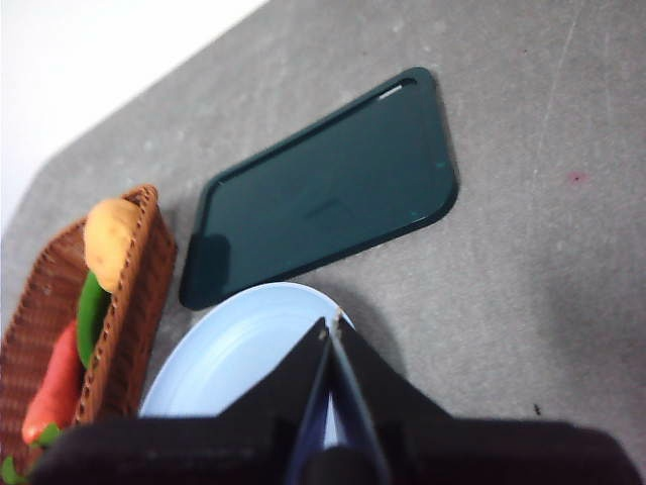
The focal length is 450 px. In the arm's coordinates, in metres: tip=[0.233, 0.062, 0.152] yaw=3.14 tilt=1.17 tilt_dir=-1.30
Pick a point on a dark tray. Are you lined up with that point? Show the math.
Dark tray: at (323, 197)
Where the gripper would land, going straight down: (494, 475)
Offset right in the image ≈ -0.084 m
Offset up in the image ≈ 0.214 m
Image right, in the arm's axes = (cos(yaw), sin(yaw)) = (cos(3.14), sin(3.14)) = (-1.000, 0.002)
Image up, in the arm's axes = (-sin(yaw), cos(yaw)) = (-0.002, -1.000)
Move = offset right · image right + offset up · image up = -0.084 · (-1.000, 0.002) + 0.214 · (-0.002, -1.000) = (0.084, -0.214) m
Goal = tip + move = (0.233, 0.062) + (0.084, -0.214) = (0.317, -0.152) m
Length of the move = √(0.084² + (-0.214)²) = 0.230 m
Lined up (within 0.02 m)? 0.230 ≥ 0.02, so no
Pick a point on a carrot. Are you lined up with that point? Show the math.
Carrot: at (56, 388)
Where the gripper would land, going straight down: (494, 475)
Offset right in the image ≈ -0.346 m
Offset up in the image ≈ 0.104 m
Image right, in the arm's axes = (cos(yaw), sin(yaw)) = (cos(3.14), sin(3.14)) = (-1.000, 0.002)
Image up, in the arm's axes = (-sin(yaw), cos(yaw)) = (-0.002, -1.000)
Move = offset right · image right + offset up · image up = -0.346 · (-1.000, 0.002) + 0.104 · (-0.002, -1.000) = (0.346, -0.105) m
Goal = tip + move = (0.233, 0.062) + (0.346, -0.105) = (0.579, -0.043) m
Length of the move = √(0.346² + (-0.105)²) = 0.362 m
Lined up (within 0.02 m)? 0.362 ≥ 0.02, so no
